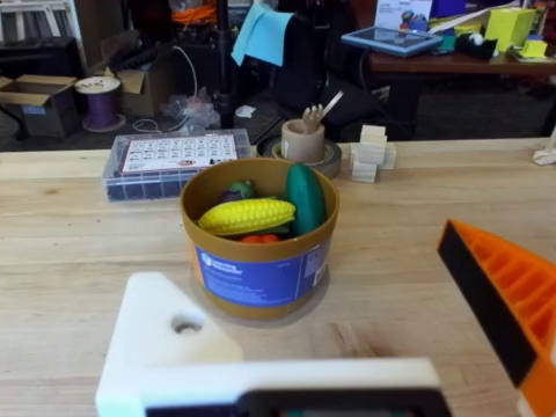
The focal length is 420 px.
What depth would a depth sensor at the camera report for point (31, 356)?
around 336 mm
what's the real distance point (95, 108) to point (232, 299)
around 2809 mm
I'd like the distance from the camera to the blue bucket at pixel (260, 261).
around 320 mm
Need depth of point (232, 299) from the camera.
around 356 mm
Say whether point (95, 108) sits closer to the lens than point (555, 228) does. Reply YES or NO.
NO
